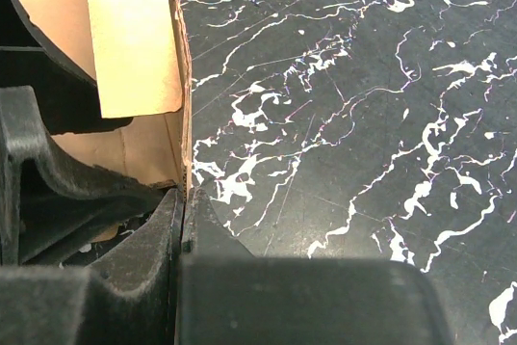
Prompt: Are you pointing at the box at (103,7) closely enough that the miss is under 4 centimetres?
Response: no

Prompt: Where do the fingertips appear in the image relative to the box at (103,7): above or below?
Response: below

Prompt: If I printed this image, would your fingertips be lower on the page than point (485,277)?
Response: no

